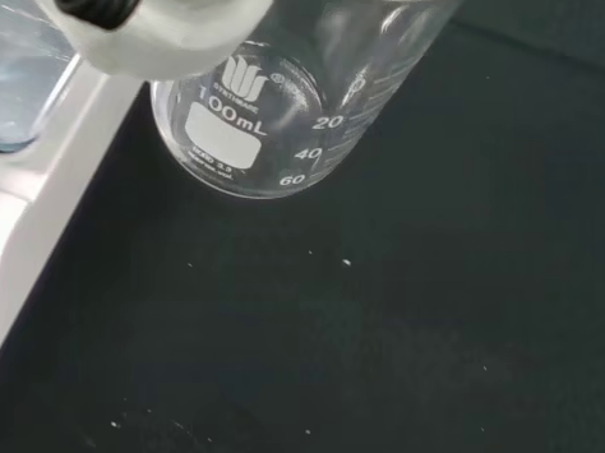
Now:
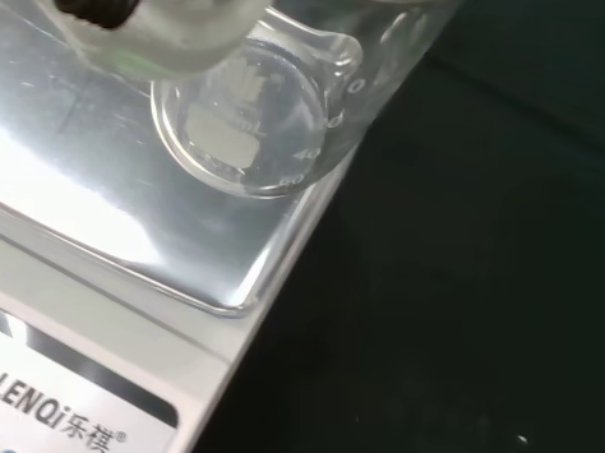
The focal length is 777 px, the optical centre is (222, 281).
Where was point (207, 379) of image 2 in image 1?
[6, 216]
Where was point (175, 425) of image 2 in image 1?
out of view
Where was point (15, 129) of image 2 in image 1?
out of view
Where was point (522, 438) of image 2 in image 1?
[344, 264]
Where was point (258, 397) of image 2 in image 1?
[89, 258]
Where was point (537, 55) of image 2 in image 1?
out of view
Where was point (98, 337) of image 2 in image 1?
out of view
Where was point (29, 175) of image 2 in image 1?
out of view
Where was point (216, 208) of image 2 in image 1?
out of view
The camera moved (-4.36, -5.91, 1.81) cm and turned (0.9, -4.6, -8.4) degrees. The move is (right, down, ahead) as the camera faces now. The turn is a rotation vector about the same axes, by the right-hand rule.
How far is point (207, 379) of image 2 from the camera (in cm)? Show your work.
In image 1: (6, 216)
Lens distortion: small
Corrected for the turn = (6, 216) rotated by (-0.9, 4.6, 8.4) degrees = (83, 204)
Shift in y = 204 - 379 = -175 px
Pixels from centre = 204 - 281 = -77 px
Depth = (focal length · move down - pixels from centre · move ahead) / shift = (777 · (-5.91) - (-77) · 1.81) / (-175) = (-4592.07 - (-139.37)) / (-175) = -4452.7 / (-175) = 25.4 cm
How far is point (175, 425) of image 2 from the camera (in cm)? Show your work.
In image 1: out of view, so can't triangulate
Depth ≈ 24.7 cm
